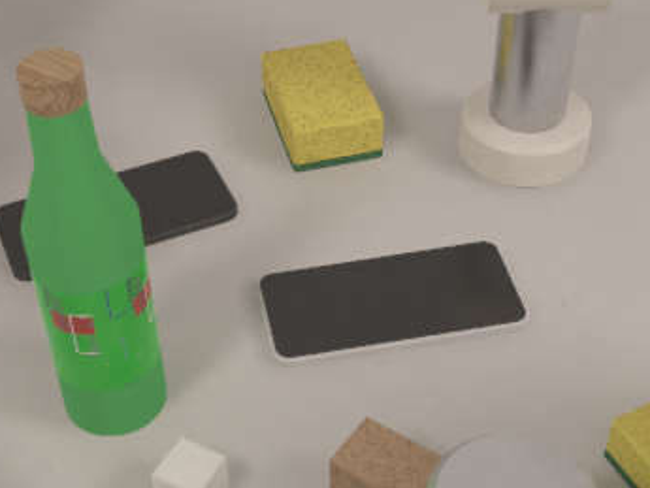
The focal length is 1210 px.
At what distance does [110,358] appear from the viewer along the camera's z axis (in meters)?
0.632

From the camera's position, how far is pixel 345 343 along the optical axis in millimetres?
715

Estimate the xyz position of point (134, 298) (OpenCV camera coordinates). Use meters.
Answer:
(-0.098, 0.028, 0.618)

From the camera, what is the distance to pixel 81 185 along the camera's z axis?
568mm

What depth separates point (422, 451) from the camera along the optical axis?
2.019 ft

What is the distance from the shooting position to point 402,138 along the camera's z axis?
0.870m

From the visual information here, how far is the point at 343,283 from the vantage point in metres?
0.752

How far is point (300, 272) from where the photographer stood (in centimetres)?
75.9

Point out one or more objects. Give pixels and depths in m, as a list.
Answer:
- sponge (321, 106): 0.837 m
- box (383, 483): 0.601 m
- phone (389, 304): 0.739 m

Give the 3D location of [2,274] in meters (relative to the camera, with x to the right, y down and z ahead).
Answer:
(-0.209, 0.019, 0.772)

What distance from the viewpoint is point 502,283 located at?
0.751 meters
